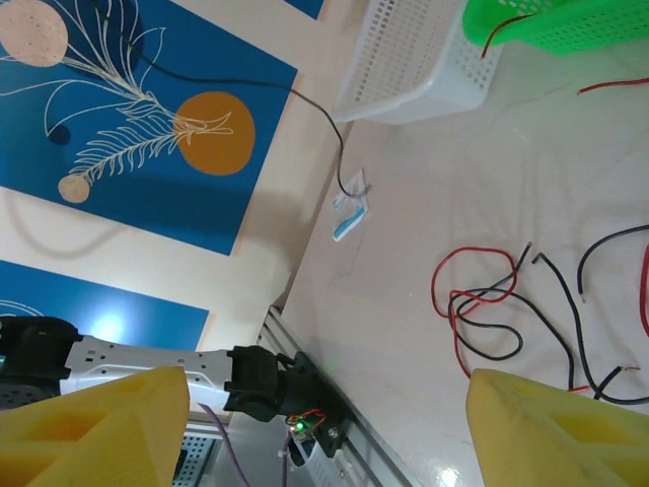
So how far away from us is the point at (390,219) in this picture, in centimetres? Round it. approx. 58 centimetres
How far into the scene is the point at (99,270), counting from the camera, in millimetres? approx. 748 millimetres
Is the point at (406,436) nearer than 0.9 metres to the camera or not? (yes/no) yes
